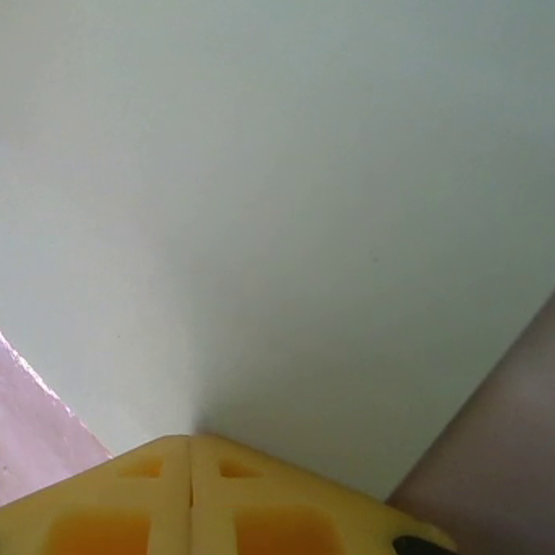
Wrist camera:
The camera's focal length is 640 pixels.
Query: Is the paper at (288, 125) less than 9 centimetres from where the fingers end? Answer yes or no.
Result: Yes
